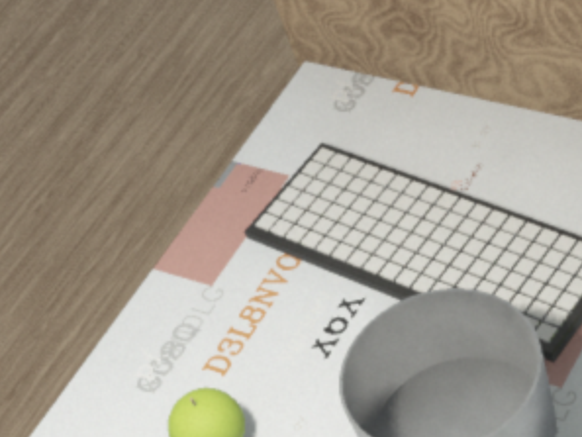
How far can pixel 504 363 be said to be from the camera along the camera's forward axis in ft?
4.747

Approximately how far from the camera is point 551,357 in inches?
56.29

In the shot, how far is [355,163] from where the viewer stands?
5.405 feet

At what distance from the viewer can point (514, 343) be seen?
1.413m

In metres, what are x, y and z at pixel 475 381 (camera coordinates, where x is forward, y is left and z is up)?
(1.443, -0.160, -0.142)

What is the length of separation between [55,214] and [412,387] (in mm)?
1390

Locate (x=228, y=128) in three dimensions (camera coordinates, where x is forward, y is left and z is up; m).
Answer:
(2.778, 0.102, 0.148)

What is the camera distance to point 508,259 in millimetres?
1509

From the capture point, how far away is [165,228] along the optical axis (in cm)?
266.1

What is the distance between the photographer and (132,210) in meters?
2.709

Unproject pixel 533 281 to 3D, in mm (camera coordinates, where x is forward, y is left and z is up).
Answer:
(1483, -218, -56)

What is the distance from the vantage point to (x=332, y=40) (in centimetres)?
174.3

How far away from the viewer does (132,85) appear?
2919 millimetres
